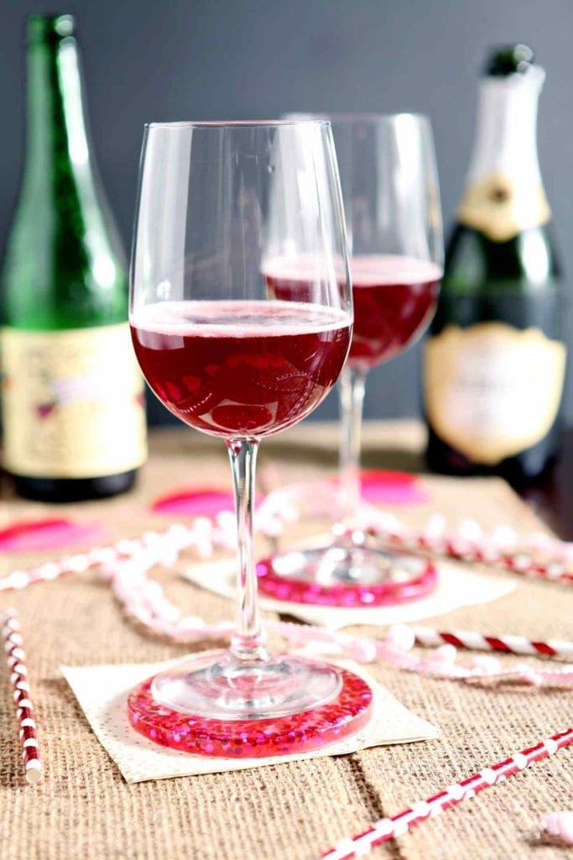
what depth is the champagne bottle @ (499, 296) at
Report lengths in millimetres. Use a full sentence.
The champagne bottle @ (499, 296) appears at a camera distance of 1168 mm.
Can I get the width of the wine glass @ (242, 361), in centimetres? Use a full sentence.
The estimated width of the wine glass @ (242, 361) is 7.8 cm.
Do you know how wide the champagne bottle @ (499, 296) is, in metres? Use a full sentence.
The true width of the champagne bottle @ (499, 296) is 0.073 m.
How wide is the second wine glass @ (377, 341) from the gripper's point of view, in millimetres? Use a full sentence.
The span of the second wine glass @ (377, 341) from edge to edge is 70 mm.
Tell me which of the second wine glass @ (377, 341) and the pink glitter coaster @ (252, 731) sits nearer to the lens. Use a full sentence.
Comparing the second wine glass @ (377, 341) and the pink glitter coaster @ (252, 731), the smaller distance from the camera belongs to the pink glitter coaster.
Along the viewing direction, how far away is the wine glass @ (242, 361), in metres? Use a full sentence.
The estimated depth of the wine glass @ (242, 361) from the camera is 0.735 m.
